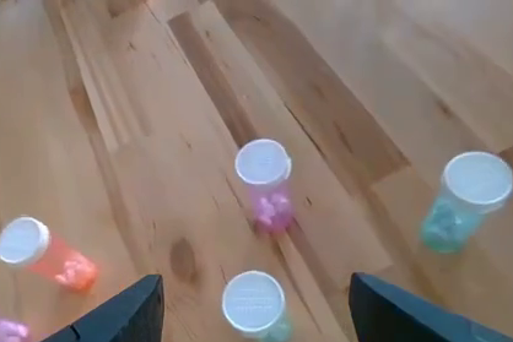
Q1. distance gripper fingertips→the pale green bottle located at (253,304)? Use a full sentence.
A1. The pale green bottle located at (253,304) is located 6.0 cm from the end effector's fingertips.

